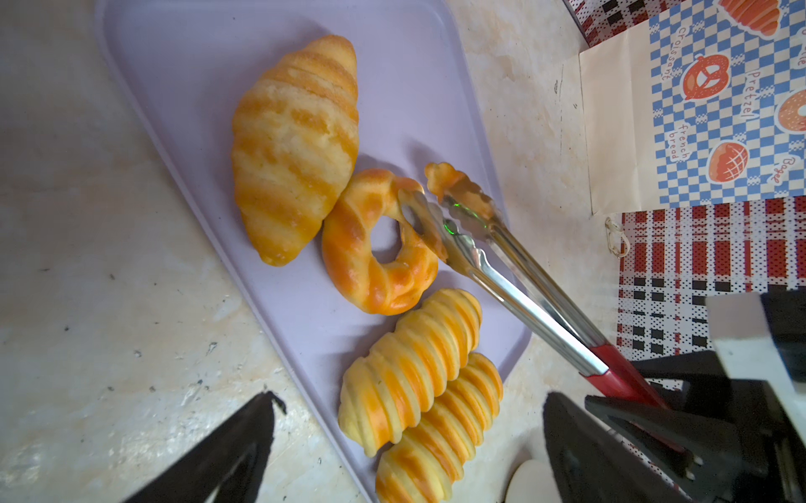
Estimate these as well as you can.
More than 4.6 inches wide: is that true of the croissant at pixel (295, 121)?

Nope

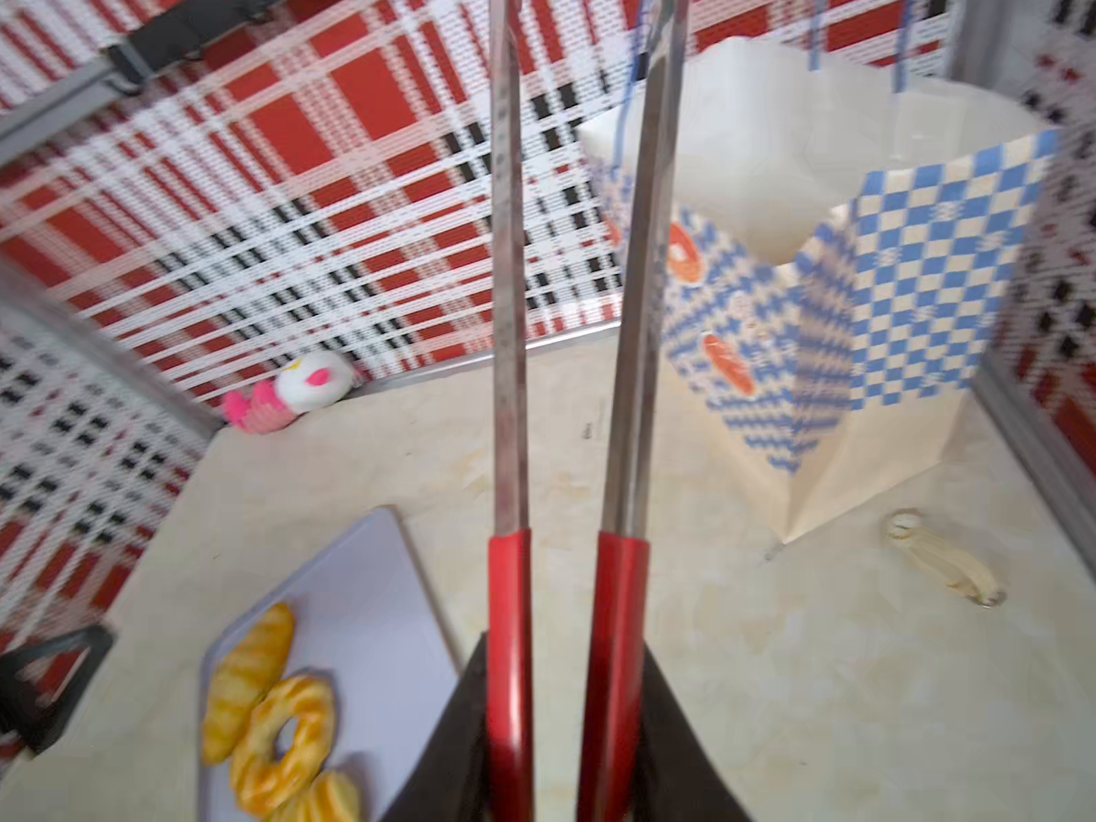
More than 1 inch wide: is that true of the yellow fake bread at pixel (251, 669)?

Yep

